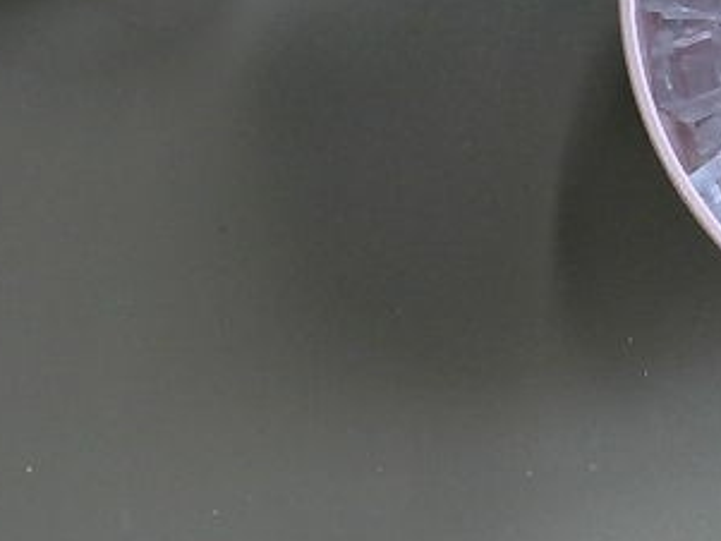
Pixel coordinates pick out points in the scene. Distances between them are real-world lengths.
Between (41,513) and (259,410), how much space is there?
82 millimetres

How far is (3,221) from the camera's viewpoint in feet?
1.270

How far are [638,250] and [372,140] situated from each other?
0.095 meters

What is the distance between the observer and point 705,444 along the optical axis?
354mm

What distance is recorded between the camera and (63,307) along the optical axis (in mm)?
383

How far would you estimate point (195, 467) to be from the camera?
375mm

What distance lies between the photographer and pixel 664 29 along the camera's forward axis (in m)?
0.302

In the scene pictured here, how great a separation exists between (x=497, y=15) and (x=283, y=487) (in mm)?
172

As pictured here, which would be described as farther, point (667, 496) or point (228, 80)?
point (228, 80)

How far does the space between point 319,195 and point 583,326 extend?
0.097m

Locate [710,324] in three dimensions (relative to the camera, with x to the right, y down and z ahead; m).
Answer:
(0.112, 0.017, 0.354)

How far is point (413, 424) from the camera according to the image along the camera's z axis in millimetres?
366

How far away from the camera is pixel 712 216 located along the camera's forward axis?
0.262m

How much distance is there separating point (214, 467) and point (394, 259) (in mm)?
91

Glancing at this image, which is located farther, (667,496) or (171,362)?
(171,362)

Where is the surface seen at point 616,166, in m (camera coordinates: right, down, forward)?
(0.084, -0.034, 0.360)

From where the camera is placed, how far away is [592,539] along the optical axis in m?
0.357

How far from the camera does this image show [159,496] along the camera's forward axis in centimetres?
37.7

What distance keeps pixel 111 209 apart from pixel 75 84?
4.6cm

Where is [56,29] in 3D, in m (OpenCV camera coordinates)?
(-0.107, -0.085, 0.387)
